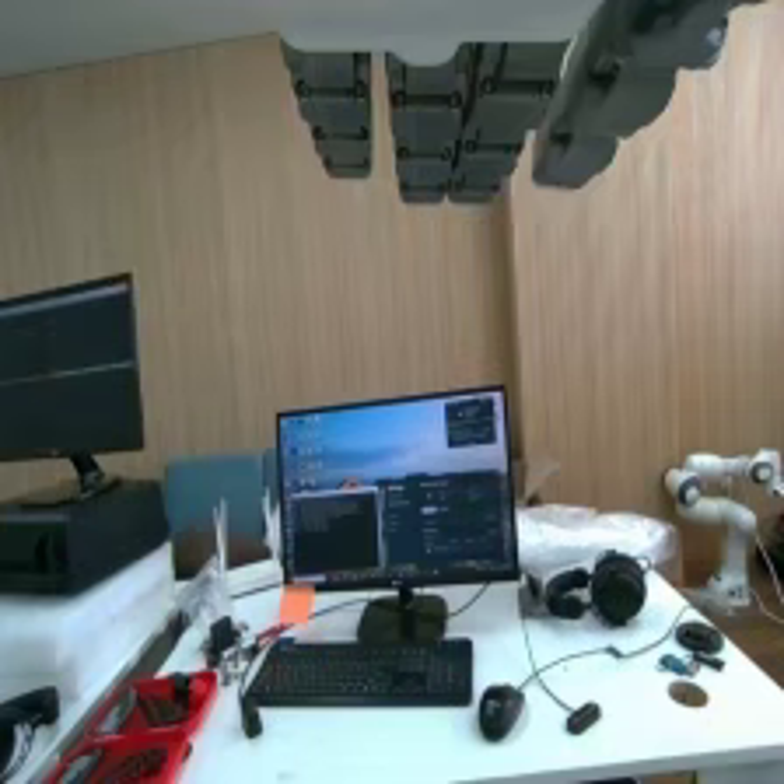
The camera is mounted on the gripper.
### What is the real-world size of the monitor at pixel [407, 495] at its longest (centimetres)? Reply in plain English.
Somewhere around 53.1 centimeters.

